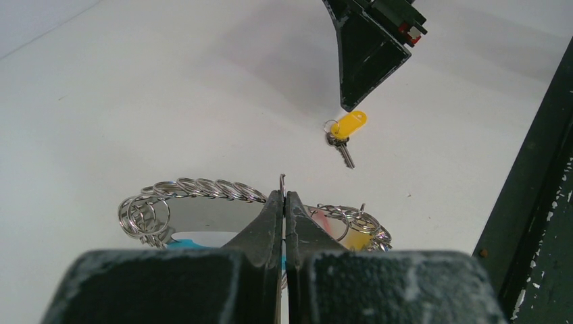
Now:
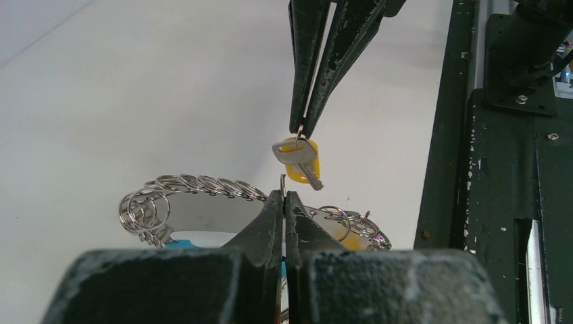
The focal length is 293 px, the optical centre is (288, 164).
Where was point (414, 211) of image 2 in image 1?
[478, 226]
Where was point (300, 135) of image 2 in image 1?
moved
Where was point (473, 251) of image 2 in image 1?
[537, 285]
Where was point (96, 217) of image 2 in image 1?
[166, 152]
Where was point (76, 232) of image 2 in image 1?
[147, 161]
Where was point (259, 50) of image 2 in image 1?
hidden
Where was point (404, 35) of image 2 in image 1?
[513, 36]
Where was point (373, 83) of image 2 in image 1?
[464, 82]
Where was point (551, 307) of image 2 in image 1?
out of view
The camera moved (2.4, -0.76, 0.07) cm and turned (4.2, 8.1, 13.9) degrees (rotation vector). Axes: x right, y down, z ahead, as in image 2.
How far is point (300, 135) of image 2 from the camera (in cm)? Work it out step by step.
Same point in image 1: it moved, so can't triangulate
Estimated depth ≈ 15.8 cm
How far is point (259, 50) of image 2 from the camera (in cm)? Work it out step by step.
Same point in image 1: hidden, so can't triangulate
Estimated depth ≈ 45.8 cm
